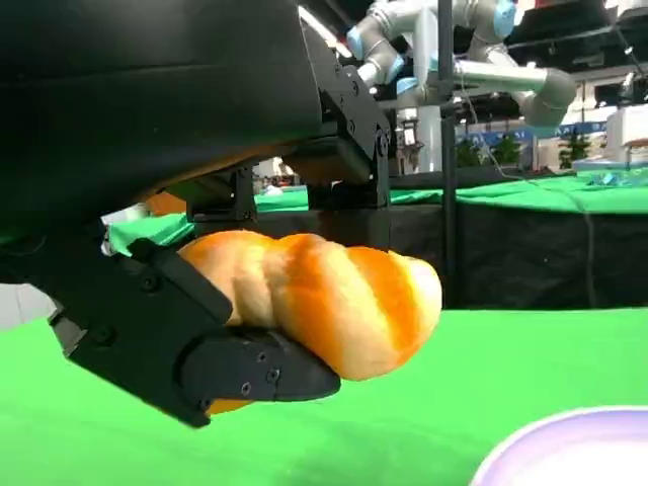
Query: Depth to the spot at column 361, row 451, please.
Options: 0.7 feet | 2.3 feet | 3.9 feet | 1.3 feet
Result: 0.7 feet
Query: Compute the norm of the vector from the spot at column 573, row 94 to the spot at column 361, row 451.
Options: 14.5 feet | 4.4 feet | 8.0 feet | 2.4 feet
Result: 4.4 feet
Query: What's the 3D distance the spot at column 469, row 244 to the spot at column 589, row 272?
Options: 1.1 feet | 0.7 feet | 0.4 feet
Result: 0.7 feet
